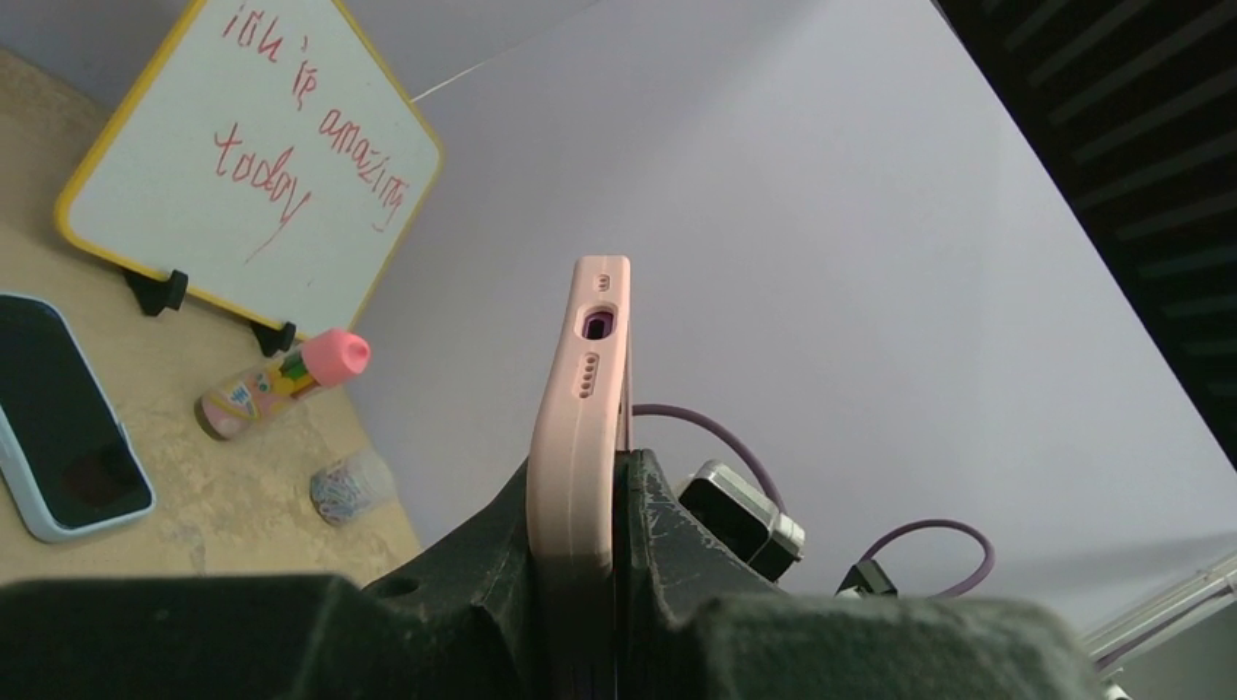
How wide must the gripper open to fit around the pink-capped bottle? 0.038 metres.
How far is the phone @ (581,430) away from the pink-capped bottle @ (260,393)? 0.475 metres.
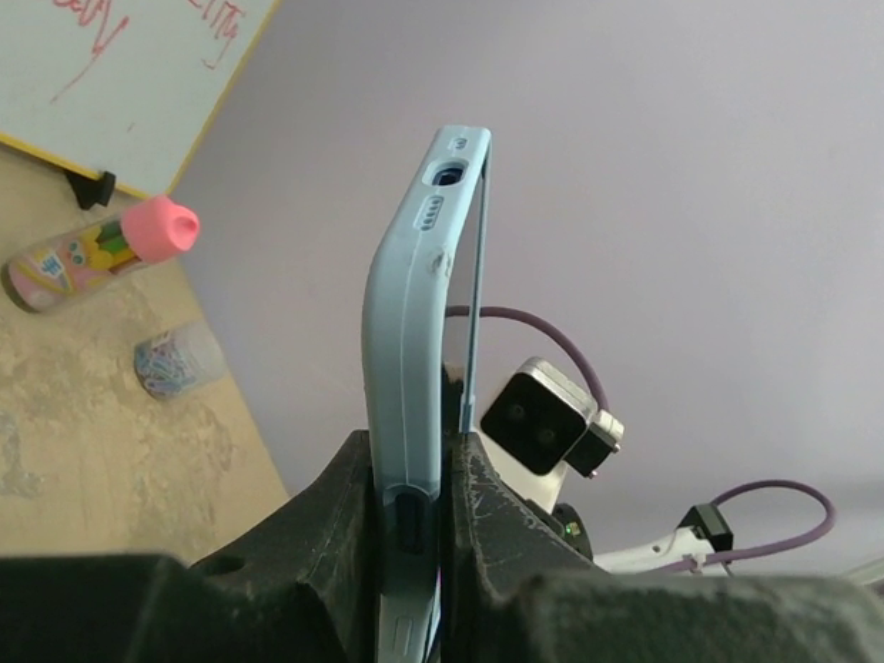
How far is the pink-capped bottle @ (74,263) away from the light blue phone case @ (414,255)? 0.409 metres.
